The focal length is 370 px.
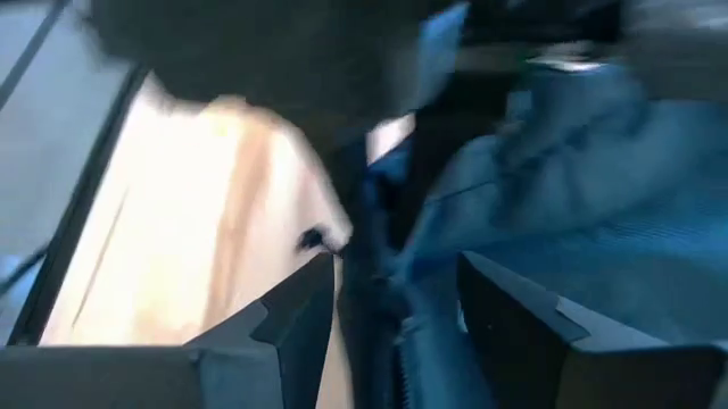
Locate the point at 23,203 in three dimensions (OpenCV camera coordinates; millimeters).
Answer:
(-248, -2, 265)

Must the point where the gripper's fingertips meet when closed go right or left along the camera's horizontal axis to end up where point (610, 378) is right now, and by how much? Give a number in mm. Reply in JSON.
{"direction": "right", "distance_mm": 23}

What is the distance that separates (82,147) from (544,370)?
0.353m

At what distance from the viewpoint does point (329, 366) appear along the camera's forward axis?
0.198 metres

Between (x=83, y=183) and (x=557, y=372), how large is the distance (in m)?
0.325

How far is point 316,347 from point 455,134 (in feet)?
0.235

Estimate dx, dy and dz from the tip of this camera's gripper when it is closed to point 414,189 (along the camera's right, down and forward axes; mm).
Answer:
(6, -24, 17)

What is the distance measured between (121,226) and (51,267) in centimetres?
4.7

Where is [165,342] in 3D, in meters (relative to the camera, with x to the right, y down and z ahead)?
(-0.114, 0.078, 0.210)

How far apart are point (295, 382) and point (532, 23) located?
10.3cm

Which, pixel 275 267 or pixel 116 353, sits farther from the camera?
pixel 275 267

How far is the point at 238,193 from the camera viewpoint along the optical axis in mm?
261

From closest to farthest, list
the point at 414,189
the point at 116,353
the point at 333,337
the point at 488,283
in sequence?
the point at 116,353 < the point at 488,283 < the point at 414,189 < the point at 333,337

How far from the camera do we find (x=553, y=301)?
0.073 m

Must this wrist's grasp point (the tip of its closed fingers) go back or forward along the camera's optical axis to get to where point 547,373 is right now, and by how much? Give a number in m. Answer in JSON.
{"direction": "back", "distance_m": 0.045}

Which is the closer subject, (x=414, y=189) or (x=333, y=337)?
(x=414, y=189)

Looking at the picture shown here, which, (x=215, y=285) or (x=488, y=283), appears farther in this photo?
(x=215, y=285)

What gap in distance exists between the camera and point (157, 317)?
8.57 inches

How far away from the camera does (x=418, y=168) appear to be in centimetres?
12.1

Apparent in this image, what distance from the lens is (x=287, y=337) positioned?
0.200 ft

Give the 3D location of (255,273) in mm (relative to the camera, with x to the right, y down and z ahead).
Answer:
(-68, 42, 229)

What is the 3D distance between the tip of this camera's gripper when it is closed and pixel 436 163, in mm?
36

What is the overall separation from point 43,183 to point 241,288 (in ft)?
0.614

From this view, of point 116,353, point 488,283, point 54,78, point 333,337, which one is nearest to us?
point 116,353

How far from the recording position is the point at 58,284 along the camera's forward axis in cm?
23.2

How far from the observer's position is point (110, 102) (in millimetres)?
320

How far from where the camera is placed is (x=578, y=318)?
0.216 feet
